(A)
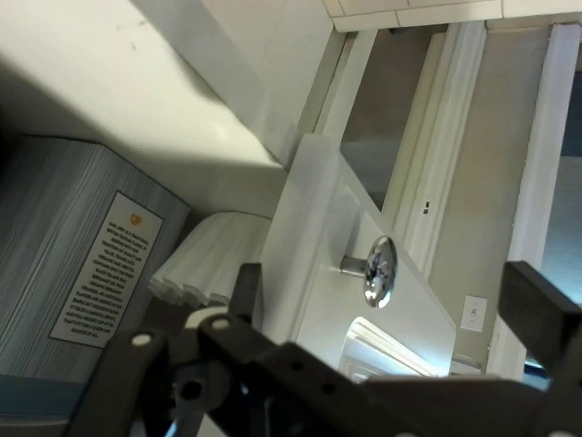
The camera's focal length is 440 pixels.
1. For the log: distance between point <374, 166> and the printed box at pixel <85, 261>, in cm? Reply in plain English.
Roughly 315.2 centimetres in a straight line.
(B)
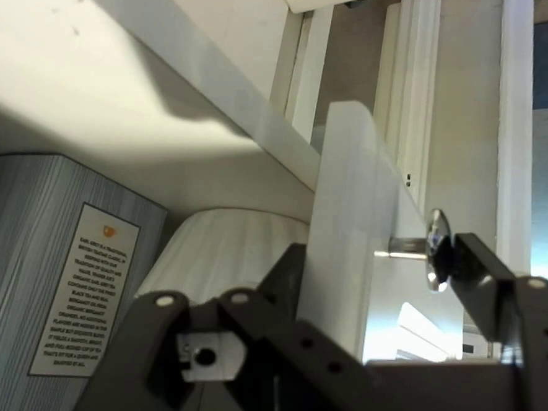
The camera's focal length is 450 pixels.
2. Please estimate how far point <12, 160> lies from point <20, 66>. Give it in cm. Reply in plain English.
About 9.4 centimetres, straight-line.
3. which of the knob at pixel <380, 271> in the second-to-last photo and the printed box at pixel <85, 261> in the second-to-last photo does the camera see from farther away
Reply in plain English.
The printed box is farther.
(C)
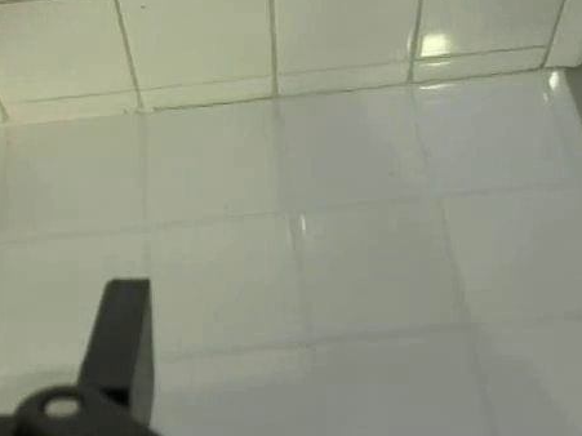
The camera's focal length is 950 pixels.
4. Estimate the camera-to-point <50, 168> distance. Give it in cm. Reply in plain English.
It's 74.5 centimetres away.
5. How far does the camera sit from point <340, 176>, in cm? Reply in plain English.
Roughly 73.7 centimetres.
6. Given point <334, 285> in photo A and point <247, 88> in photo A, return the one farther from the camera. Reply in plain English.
Point <334, 285> in photo A, I'd say.
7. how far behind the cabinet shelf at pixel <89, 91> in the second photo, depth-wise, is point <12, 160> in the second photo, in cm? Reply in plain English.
Roughly 7.1 centimetres farther from the camera.
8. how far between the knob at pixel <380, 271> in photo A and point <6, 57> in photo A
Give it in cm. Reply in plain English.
16.5 centimetres or so.
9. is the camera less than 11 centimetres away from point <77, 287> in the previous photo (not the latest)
No
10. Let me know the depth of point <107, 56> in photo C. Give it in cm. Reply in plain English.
That's 72.7 centimetres.
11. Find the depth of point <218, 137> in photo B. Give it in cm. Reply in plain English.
Its depth is about 16.7 centimetres.
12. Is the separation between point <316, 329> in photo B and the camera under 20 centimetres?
Yes
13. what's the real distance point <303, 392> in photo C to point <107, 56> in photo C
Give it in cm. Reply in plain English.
Looks like 29.9 centimetres.
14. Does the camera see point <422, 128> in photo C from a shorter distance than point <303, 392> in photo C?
No
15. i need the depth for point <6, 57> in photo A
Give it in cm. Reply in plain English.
About 16.7 centimetres.
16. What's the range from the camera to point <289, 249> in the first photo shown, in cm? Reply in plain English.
Its depth is about 16.6 centimetres.
